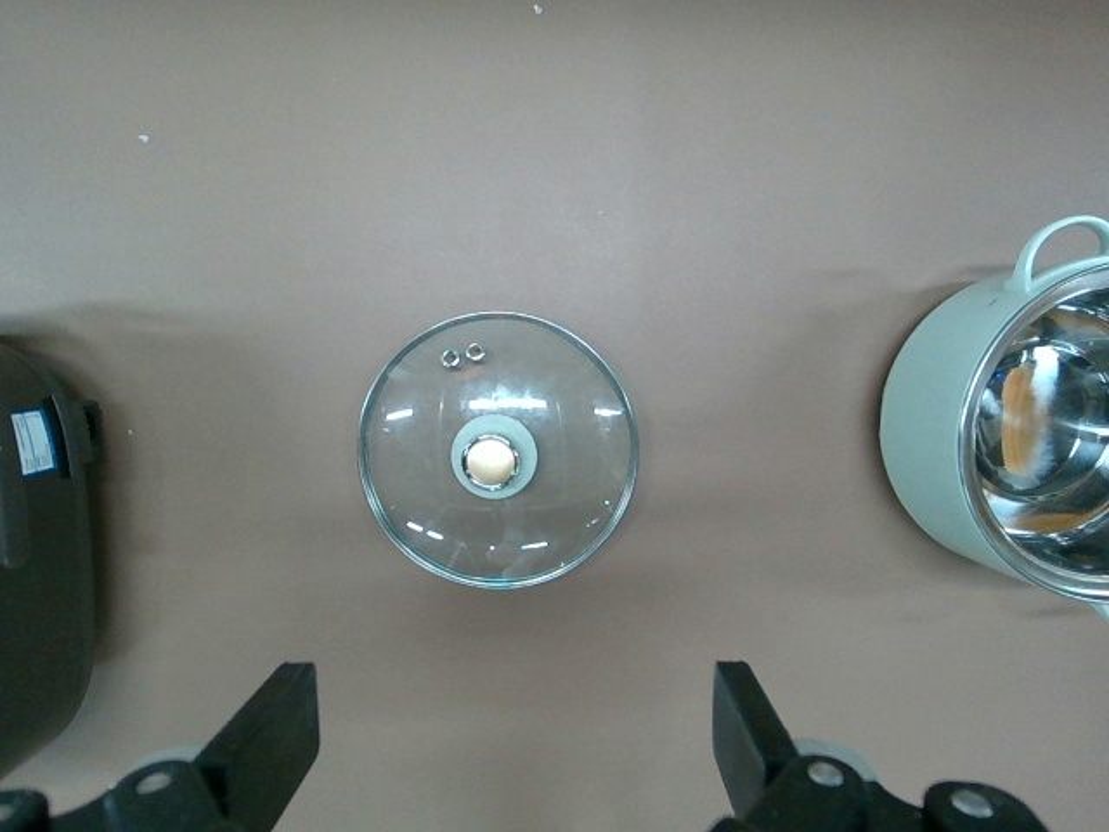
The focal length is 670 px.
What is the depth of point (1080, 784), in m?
0.62
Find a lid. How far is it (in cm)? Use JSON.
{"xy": [498, 442], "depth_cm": 52.3}
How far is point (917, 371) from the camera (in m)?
0.52
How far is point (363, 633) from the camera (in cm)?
59.4
